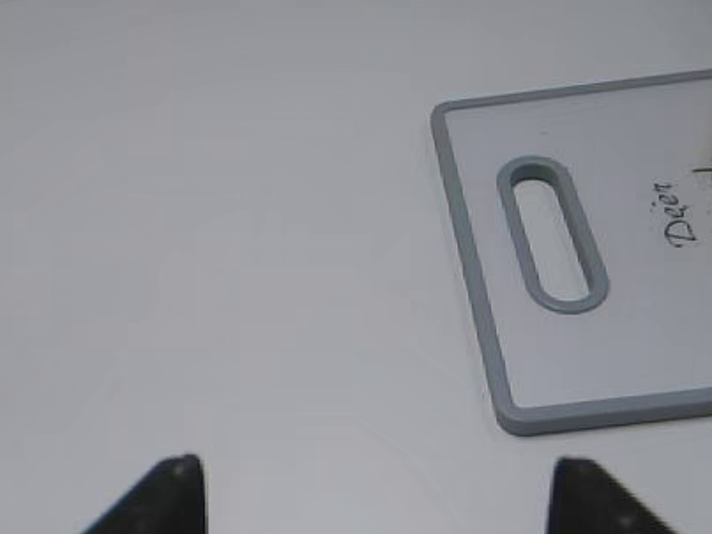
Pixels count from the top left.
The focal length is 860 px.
Has the board at [638, 338] got more than 7 inches of space between it and the camera? Answer: yes
Has the point at [513, 46] got more than 30 inches of space between it and the camera? Answer: no
Has the point at [347, 195] got more than 9 inches of space between it and the camera? Answer: yes
Has the point at [181, 471] got more than 10 inches of space between it and the camera? Answer: no
Has the point at [666, 322] got more than 13 inches of space between it and the camera? Answer: yes
Has the point at [235, 444] got more than 6.6 inches of space between it and the camera? Answer: yes
What's the range from the camera to the point at [695, 414]? Reply in plain English. Answer: It's 15.0 inches away.
